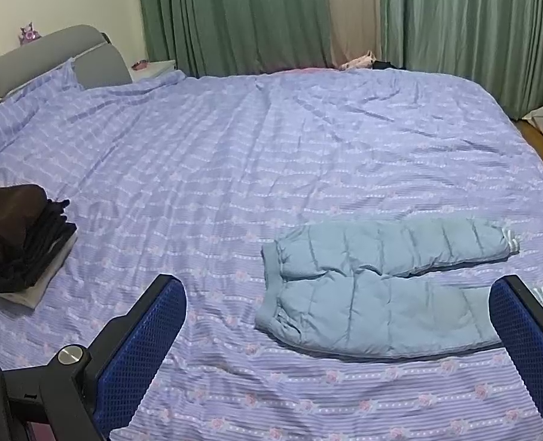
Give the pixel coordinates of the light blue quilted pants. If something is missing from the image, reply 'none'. (384,282)
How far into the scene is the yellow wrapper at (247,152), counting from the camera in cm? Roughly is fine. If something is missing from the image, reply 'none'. none
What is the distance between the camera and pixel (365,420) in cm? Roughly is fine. 46
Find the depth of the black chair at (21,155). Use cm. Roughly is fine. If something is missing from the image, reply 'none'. none
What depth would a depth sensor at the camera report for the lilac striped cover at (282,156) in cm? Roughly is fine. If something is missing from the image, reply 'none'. 101
